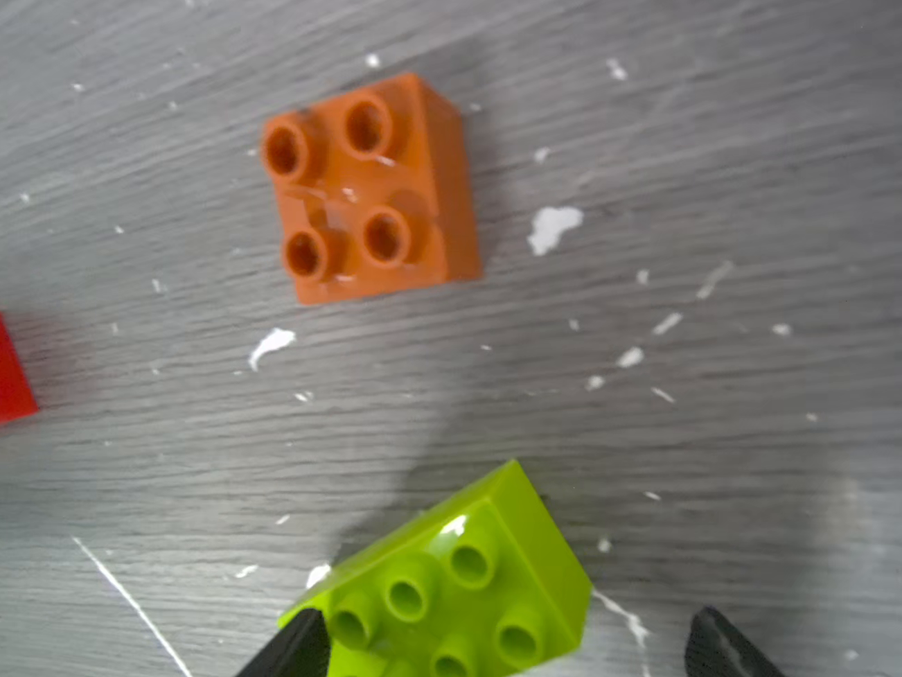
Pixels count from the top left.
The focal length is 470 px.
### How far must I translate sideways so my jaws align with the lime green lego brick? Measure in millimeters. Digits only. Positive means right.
-11

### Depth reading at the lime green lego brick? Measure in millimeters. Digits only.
90

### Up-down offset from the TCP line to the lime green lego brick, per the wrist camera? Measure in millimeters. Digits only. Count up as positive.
10

